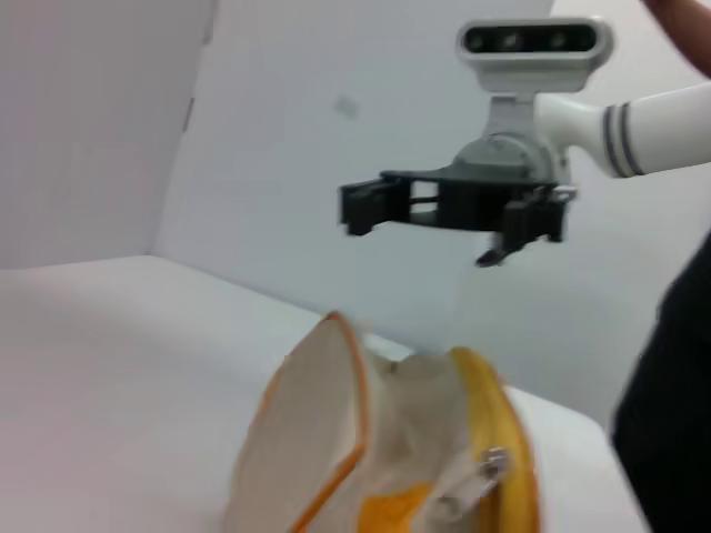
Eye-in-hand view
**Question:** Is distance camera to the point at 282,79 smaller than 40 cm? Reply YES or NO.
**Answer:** NO.

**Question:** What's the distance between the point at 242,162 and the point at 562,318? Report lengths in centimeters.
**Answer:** Approximately 108.3 cm.

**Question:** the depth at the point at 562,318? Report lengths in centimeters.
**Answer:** Approximately 169.6 cm.

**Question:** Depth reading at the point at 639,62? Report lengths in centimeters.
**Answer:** Approximately 170.0 cm.

